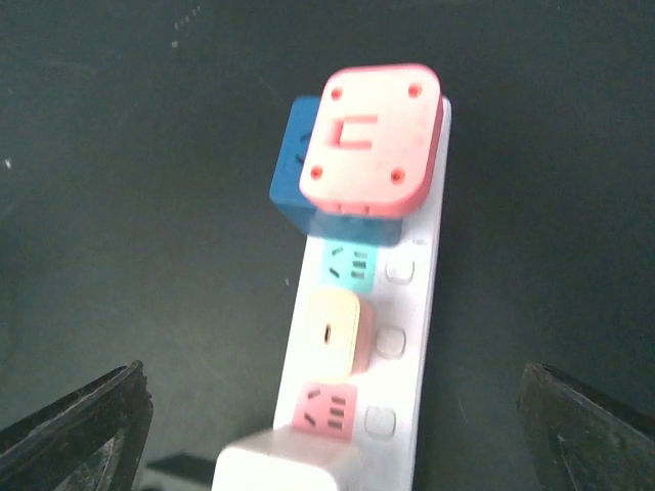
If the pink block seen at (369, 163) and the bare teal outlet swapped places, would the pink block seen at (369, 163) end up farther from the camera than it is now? Yes.
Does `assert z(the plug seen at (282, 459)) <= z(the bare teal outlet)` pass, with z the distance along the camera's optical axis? Yes.
